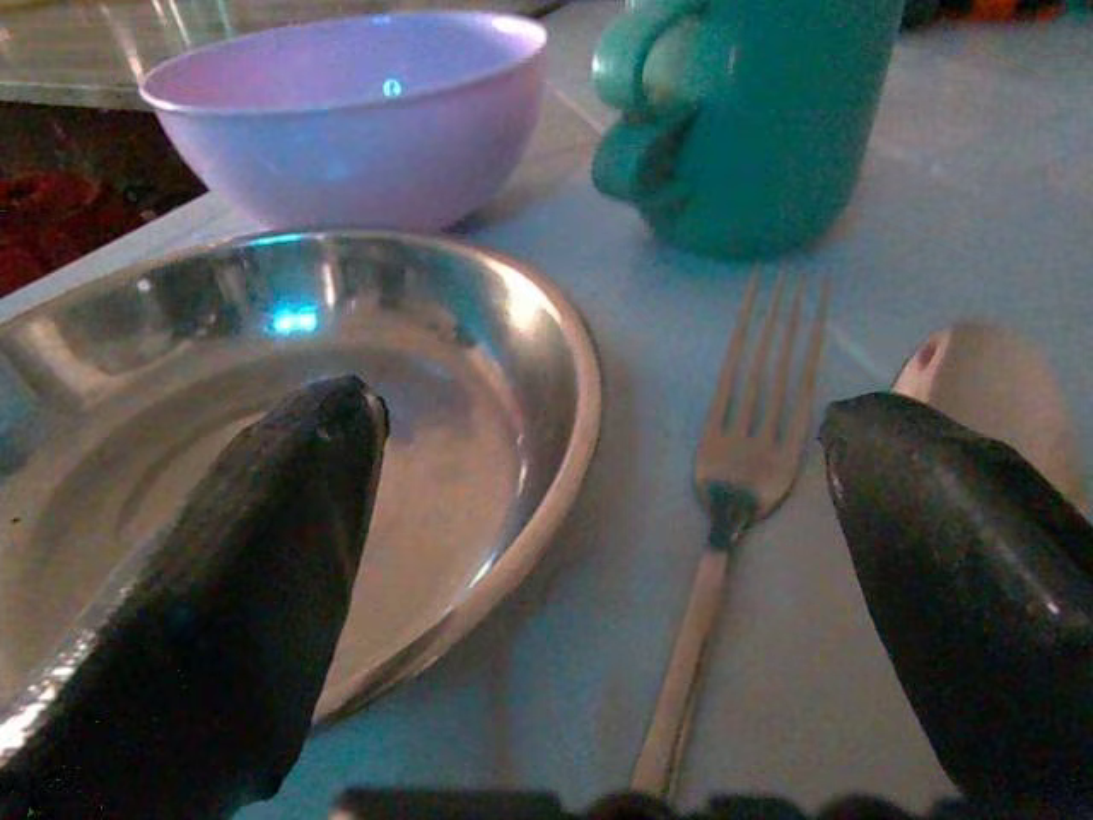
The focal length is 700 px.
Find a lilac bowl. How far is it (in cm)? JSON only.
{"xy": [378, 120], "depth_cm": 19.2}
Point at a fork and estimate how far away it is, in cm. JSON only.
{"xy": [753, 436], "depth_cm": 15.6}
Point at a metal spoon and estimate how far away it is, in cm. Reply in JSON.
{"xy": [977, 371], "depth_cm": 13.9}
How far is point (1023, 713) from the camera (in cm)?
6.0
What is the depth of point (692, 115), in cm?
18.7
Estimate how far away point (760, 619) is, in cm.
12.3
